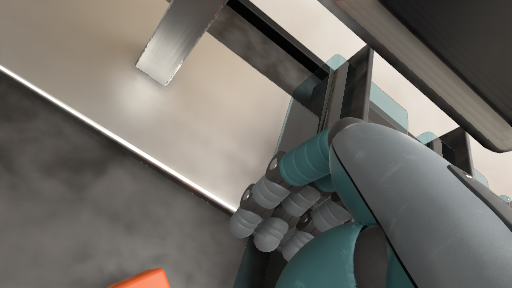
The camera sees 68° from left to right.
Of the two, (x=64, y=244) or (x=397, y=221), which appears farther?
(x=64, y=244)

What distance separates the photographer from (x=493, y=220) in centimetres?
8.3

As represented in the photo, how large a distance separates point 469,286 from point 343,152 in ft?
0.192

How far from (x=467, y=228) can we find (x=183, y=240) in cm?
32.1

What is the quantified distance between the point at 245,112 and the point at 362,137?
36.2cm

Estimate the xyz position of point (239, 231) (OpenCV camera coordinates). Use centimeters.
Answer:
(-0.8, 4.5, 19.5)

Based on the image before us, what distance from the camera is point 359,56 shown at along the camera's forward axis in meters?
0.513

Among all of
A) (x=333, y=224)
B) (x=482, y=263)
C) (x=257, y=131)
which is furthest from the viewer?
(x=257, y=131)

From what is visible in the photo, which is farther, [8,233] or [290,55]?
[290,55]

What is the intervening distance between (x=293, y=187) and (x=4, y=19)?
333mm

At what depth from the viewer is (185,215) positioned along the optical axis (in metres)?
0.384

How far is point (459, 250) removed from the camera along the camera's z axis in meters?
0.077

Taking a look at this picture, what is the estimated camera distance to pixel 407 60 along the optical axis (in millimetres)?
318

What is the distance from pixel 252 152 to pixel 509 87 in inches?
10.33

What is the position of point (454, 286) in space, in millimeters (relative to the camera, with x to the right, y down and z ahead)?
(38, 27, 72)

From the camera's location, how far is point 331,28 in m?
1.884

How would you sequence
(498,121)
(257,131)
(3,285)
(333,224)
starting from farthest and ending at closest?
(257,131) > (498,121) > (3,285) > (333,224)

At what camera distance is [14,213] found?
29.9 centimetres

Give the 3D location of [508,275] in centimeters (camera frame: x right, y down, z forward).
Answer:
(4.7, 2.4, 7.0)

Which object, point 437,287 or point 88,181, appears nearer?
point 437,287

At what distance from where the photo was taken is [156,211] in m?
0.368

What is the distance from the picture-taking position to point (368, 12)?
0.297 m
